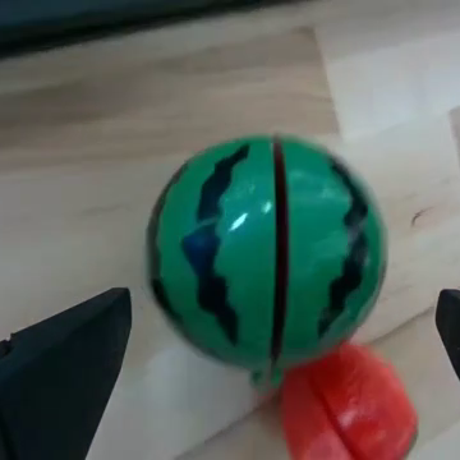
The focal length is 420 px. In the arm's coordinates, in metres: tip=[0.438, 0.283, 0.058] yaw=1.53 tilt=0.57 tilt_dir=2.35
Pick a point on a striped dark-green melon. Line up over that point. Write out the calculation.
Striped dark-green melon: at (270, 257)
Where the gripper would land: (287, 306)
Offset right in the picture ≈ -0.015 m
Offset up in the picture ≈ 0.013 m
Picture right, in the arm's axes = (cos(yaw), sin(yaw)) = (cos(1.53), sin(1.53)) = (0.041, 0.999)
Picture up, in the arm's axes = (-sin(yaw), cos(yaw)) = (-0.999, 0.041)
Move = offset right · picture right + offset up · picture up = -0.015 · (0.041, 0.999) + 0.013 · (-0.999, 0.041) = (-0.014, -0.014) m
Goal = tip + move = (0.438, 0.283) + (-0.014, -0.014) = (0.424, 0.269) m
Length of the move = √((-0.014)² + (-0.014)²) = 0.01980 m
Lined up already (within 0.02 m)? 0.01980 < 0.02, so yes
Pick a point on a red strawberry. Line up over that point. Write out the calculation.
Red strawberry: at (348, 403)
Where the gripper would land: (287, 306)
Offset right in the picture ≈ 0.024 m
Offset up in the picture ≈ -0.031 m
Picture right, in the arm's axes = (cos(yaw), sin(yaw)) = (cos(1.53), sin(1.53)) = (0.041, 0.999)
Picture up, in the arm's axes = (-sin(yaw), cos(yaw)) = (-0.999, 0.041)
Move = offset right · picture right + offset up · picture up = 0.024 · (0.041, 0.999) + (-0.031) · (-0.999, 0.041) = (0.032, 0.023) m
Goal = tip + move = (0.438, 0.283) + (0.032, 0.023) = (0.470, 0.306) m
Length of the move = √(0.032² + 0.023²) = 0.039 m
Lined up already (within 0.02 m)? 0.039 ≥ 0.02, so no
